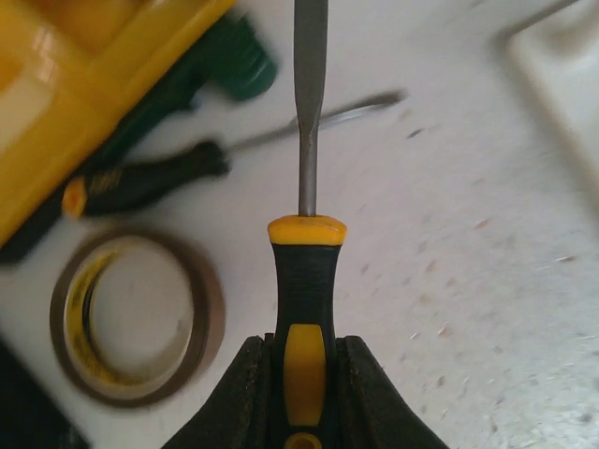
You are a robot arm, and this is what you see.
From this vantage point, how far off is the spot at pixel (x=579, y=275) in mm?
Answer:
170 mm
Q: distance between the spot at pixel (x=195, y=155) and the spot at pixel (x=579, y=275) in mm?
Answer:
201 mm
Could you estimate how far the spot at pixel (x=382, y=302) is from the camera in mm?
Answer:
188 mm
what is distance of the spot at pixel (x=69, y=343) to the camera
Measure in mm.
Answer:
203 mm
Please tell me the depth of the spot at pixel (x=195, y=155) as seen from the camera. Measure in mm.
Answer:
197 mm
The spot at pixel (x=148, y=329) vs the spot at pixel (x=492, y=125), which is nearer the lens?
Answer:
The spot at pixel (x=492, y=125)
